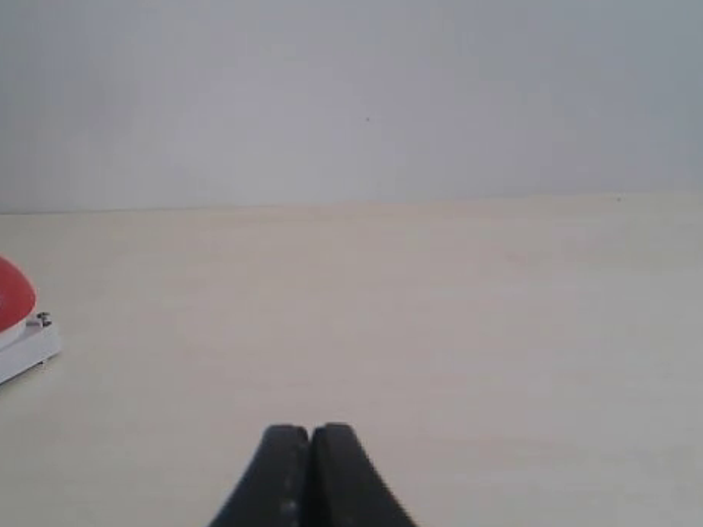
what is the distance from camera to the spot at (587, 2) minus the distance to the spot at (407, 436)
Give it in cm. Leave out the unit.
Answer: 21.5
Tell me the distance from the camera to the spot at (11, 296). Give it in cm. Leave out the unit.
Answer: 44.7
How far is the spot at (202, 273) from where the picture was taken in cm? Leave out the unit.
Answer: 58.4
